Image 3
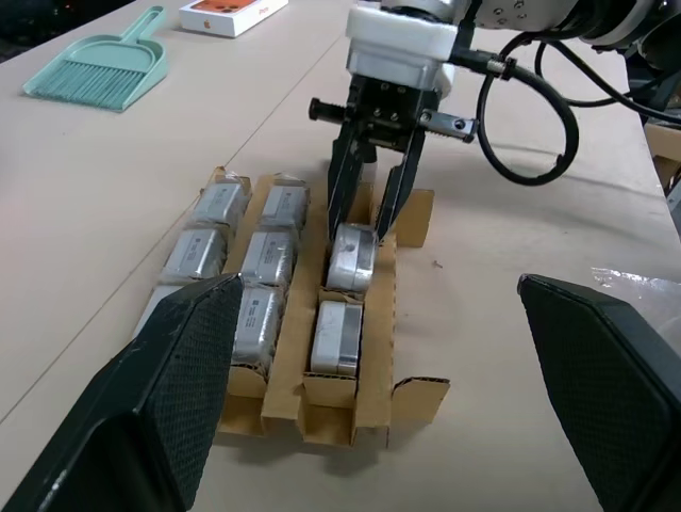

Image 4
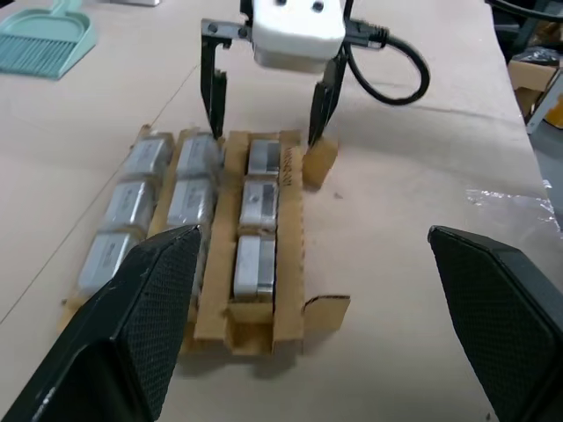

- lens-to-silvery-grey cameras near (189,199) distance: 9.6 inches.
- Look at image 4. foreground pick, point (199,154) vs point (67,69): Point (199,154).
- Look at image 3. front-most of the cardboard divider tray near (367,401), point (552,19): The cardboard divider tray near (367,401).
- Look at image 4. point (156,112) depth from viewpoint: 15.1 inches.
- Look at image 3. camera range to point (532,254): 12.3 inches.
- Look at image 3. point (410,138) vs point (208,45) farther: Point (208,45).
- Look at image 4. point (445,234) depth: 3.7 inches.
